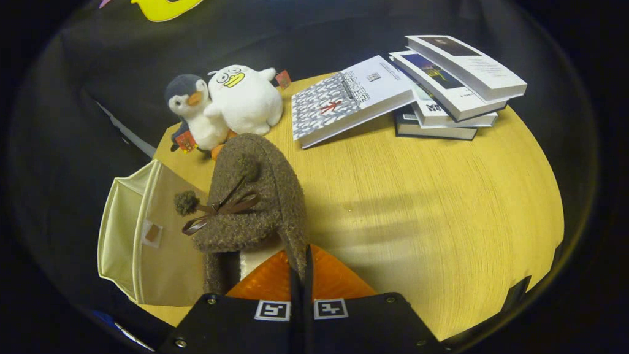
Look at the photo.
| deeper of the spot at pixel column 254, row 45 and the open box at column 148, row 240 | spot at pixel column 254, row 45 |
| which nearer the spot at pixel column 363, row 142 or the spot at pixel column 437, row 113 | spot at pixel column 437, row 113 |
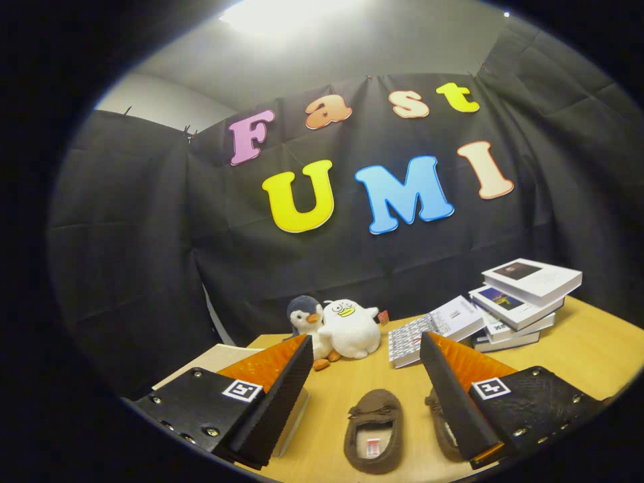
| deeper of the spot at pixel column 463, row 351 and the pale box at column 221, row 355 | pale box at column 221, row 355 |
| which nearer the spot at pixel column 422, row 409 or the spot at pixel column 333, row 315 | spot at pixel column 422, row 409 |
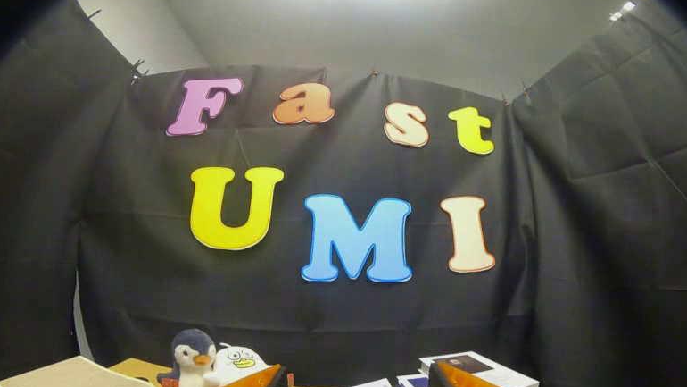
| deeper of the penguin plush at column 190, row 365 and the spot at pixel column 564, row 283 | spot at pixel column 564, row 283 |
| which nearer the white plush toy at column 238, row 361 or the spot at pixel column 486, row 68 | white plush toy at column 238, row 361 |
